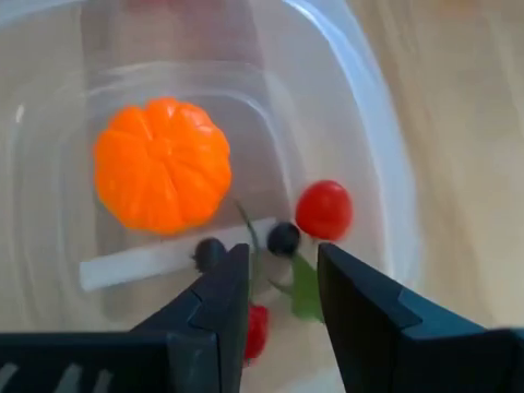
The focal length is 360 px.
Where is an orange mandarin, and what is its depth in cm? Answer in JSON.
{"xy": [162, 164], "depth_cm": 12.7}
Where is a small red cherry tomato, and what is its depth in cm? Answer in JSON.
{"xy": [323, 210], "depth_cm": 15.4}
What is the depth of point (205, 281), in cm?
7.9
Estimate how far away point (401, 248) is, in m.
0.17
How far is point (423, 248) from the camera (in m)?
0.17
